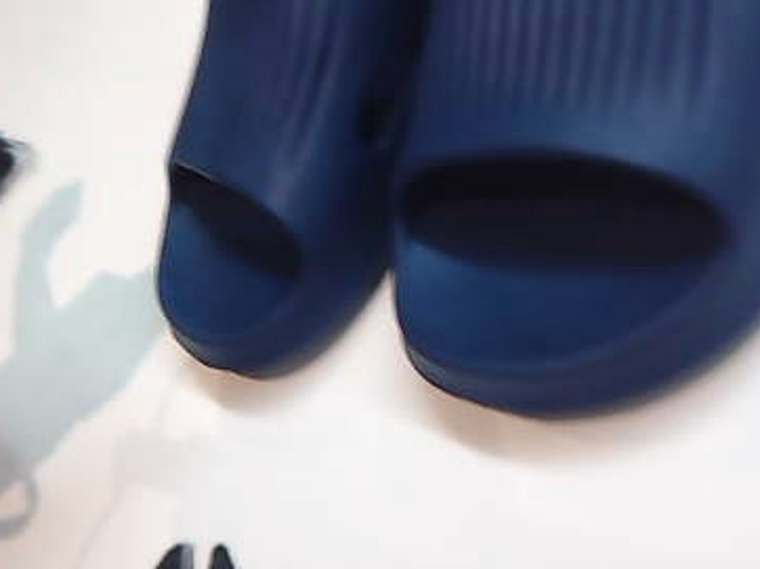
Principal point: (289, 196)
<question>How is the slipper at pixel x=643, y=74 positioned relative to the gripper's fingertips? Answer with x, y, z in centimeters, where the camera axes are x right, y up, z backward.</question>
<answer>[9.0, 6.5, -12.4]</answer>
